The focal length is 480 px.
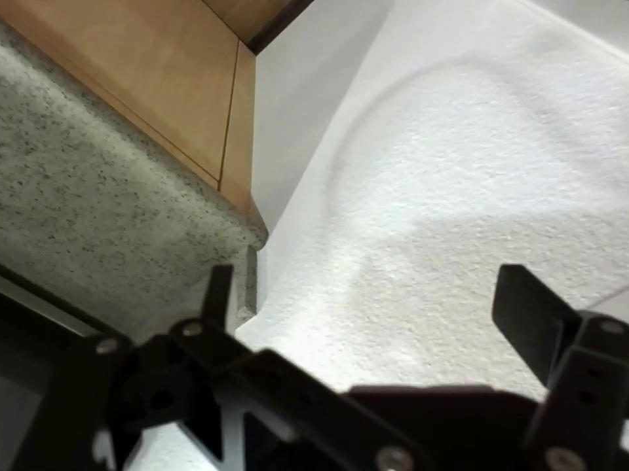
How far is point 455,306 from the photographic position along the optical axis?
341mm

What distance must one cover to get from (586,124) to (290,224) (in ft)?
1.025

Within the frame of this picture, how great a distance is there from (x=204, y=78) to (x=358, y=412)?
2.747ft

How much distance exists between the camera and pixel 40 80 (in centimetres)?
42.9

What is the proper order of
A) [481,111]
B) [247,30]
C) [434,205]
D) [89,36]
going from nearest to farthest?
[434,205] → [481,111] → [89,36] → [247,30]

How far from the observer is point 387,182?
19.17 inches

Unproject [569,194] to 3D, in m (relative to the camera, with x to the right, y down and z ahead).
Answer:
(0.169, -0.027, 0.336)

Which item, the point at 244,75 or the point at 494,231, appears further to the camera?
the point at 244,75

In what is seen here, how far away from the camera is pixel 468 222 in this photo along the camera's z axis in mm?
380

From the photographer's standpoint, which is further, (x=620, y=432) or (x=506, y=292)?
(x=506, y=292)

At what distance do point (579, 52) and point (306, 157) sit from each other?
1.093 ft

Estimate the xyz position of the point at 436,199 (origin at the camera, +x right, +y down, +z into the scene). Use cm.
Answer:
(10.4, -3.1, 42.1)

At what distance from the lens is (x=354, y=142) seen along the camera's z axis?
584mm

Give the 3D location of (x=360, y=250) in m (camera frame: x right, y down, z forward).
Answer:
(0.042, 0.014, 0.450)

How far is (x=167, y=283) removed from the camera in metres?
0.602

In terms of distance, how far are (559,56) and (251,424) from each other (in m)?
0.439

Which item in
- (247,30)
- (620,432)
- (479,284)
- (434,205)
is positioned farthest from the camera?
(247,30)

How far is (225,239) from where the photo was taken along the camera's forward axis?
22.21 inches

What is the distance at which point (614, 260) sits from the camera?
288 millimetres

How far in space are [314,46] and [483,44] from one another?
46.8cm

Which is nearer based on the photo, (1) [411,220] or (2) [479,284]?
(2) [479,284]

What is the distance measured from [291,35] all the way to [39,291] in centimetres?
79.4

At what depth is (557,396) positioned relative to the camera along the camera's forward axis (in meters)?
0.090
